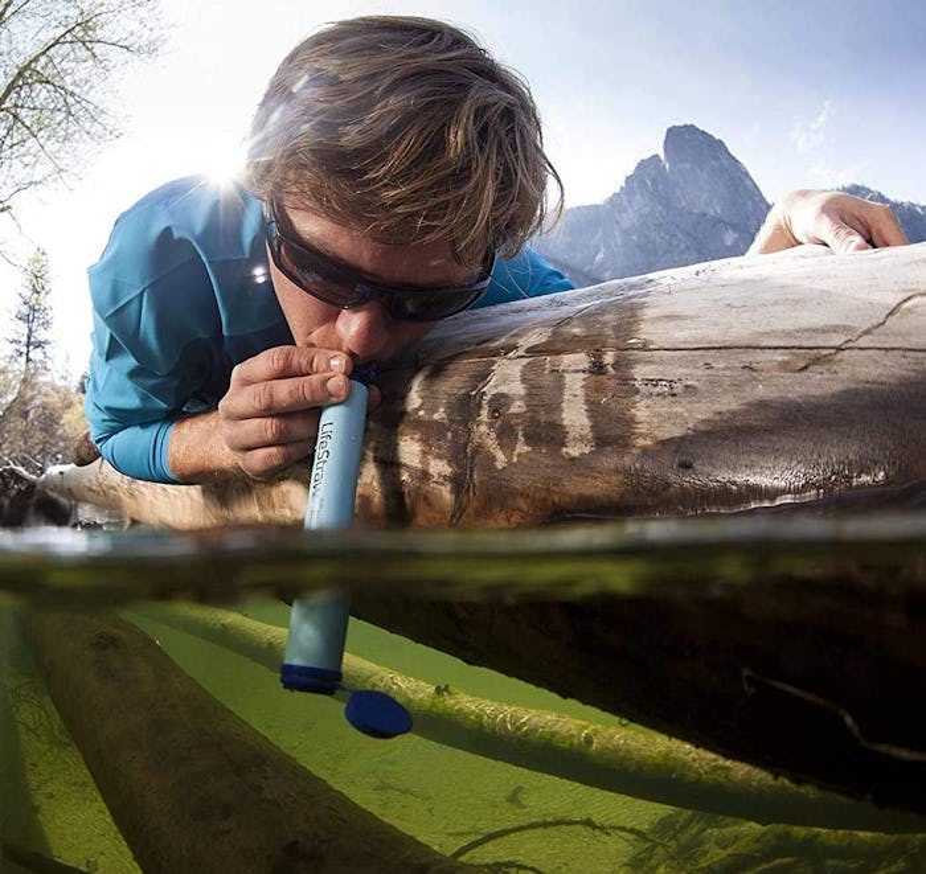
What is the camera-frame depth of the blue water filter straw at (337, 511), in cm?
46.2
